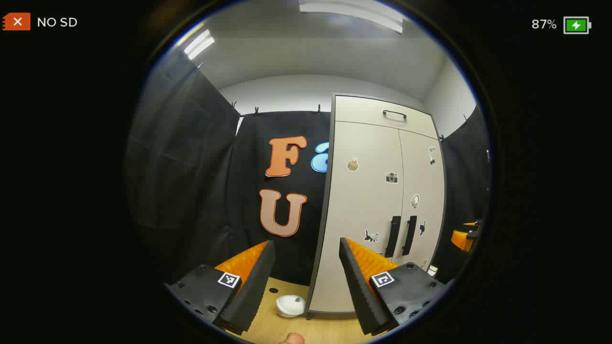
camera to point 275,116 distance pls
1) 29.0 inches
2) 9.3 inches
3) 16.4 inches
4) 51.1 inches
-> 4
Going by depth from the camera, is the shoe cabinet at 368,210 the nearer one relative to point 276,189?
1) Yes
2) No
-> 1
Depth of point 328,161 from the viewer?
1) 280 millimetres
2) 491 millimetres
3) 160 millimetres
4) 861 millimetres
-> 2
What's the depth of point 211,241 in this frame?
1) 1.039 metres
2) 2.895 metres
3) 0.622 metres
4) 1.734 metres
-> 1
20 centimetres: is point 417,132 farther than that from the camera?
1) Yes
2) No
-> 1
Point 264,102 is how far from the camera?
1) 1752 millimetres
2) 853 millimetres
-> 1
